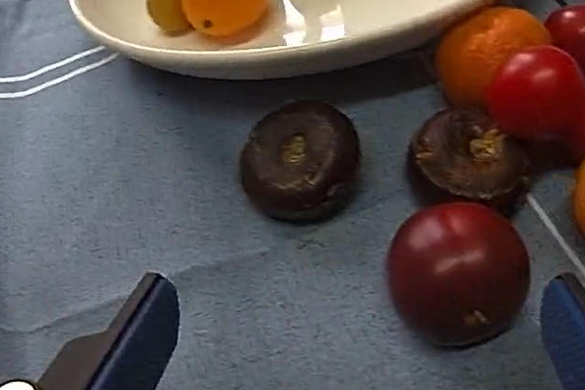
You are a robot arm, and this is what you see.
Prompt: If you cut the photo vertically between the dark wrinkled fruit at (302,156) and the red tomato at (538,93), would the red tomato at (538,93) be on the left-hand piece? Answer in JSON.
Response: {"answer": "no"}

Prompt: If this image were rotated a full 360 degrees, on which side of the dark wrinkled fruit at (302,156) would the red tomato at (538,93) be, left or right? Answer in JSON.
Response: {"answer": "right"}

